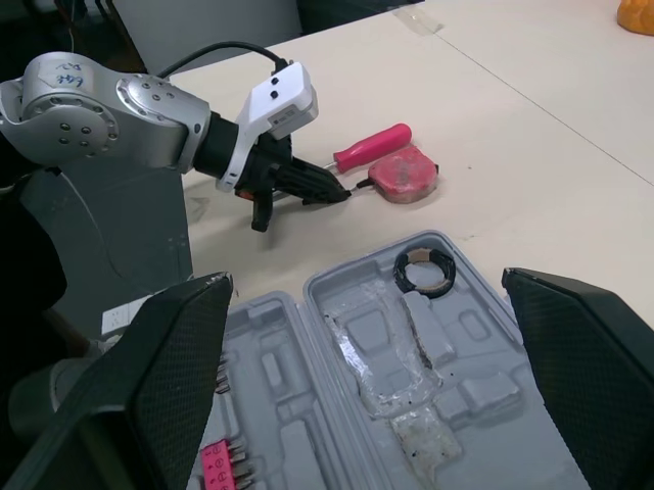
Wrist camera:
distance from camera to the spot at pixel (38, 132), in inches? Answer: roughly 10.3 in
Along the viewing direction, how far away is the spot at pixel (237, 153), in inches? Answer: roughly 12.3 in
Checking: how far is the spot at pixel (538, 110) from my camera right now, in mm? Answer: roughly 433 mm
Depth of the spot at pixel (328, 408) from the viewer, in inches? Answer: roughly 9.4 in
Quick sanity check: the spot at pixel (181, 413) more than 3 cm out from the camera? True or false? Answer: true
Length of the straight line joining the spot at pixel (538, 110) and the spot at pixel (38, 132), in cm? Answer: roughly 45.8 cm
